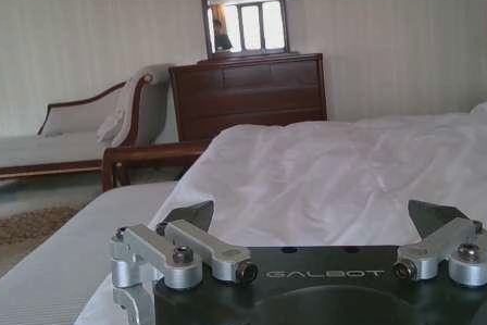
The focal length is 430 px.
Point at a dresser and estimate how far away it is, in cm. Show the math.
Location: (276, 89)
Edge pixels: (174, 102), (323, 86)
Apparent span = sqrt((323 - 174)^2 + (102 - 86)^2) = 150 px
Actual span: about 114.6 cm
Depth = focal length * actual span / apparent span = 430 * 114.6 / 150 = 328.5 cm
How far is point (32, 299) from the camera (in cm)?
94.8
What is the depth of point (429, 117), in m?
1.705
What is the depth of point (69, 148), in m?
3.038
